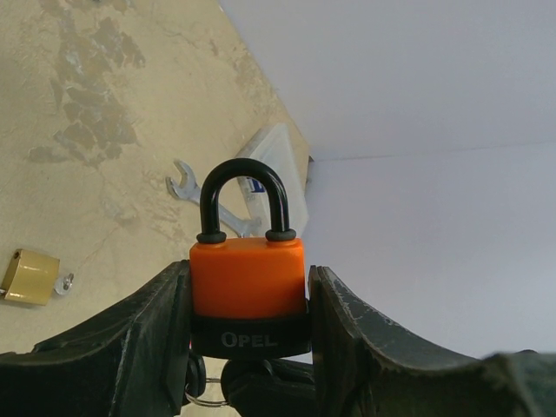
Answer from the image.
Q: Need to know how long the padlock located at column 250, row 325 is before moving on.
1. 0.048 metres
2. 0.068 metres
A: 2. 0.068 metres
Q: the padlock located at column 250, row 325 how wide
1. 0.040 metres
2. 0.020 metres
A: 1. 0.040 metres
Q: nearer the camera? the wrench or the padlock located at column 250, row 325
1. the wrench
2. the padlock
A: 2. the padlock
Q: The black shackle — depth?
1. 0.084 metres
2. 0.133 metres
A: 2. 0.133 metres
